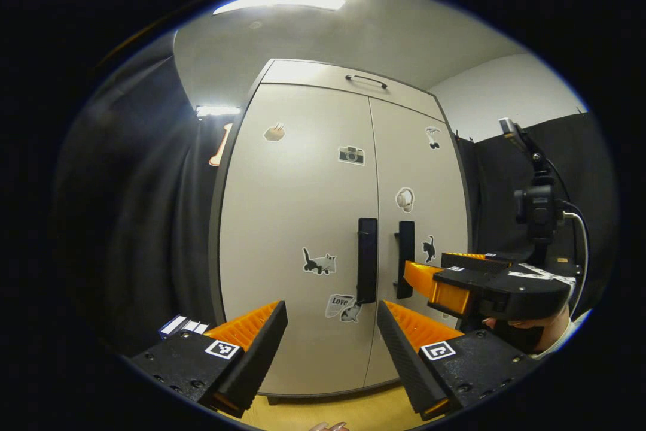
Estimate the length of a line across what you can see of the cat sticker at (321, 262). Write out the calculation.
Actual size ≈ 5.0 cm
Edge pixels: (304, 259), (336, 266)
Apparent size = √((336 - 304)² + (266 - 259)²) = 33 px
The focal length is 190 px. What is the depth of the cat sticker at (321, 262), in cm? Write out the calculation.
Depth = focal length · actual size / apparent size = 190 · 5.0 / 33 = 28.8 cm
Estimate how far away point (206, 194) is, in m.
0.724
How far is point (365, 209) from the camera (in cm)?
31.1
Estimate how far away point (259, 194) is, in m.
0.269
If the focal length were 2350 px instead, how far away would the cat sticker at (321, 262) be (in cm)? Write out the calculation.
Depth = focal length · actual size / apparent size = 2350 · 5.0 / 33 = 356.1 cm
